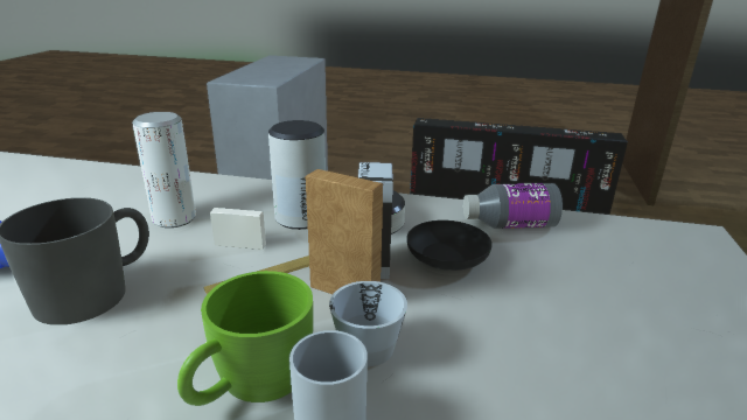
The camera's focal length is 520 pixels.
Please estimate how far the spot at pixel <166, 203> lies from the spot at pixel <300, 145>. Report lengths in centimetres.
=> 18.0
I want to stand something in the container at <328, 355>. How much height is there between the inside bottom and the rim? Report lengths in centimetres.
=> 6.1
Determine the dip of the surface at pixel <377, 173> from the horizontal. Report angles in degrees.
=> 0
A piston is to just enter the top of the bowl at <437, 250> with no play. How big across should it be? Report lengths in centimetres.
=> 9.2
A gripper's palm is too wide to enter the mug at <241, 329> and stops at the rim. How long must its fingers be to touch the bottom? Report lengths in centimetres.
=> 6.7
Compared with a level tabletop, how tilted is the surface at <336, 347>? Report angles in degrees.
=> 90
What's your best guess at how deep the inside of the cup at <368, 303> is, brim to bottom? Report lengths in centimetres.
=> 4.0
